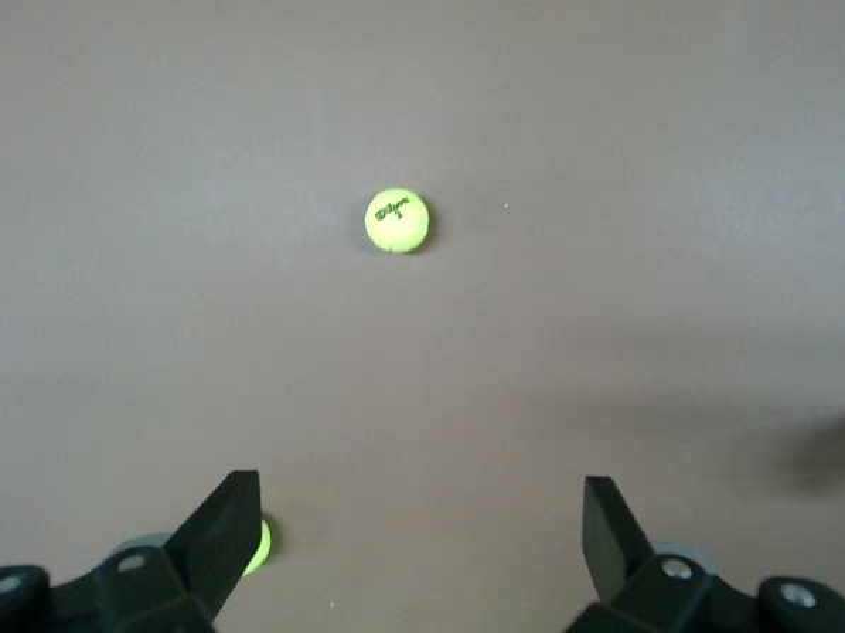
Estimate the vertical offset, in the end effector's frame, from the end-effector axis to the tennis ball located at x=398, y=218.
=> 11.0 centimeters up
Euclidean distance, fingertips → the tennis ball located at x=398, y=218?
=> about 43.7 centimeters
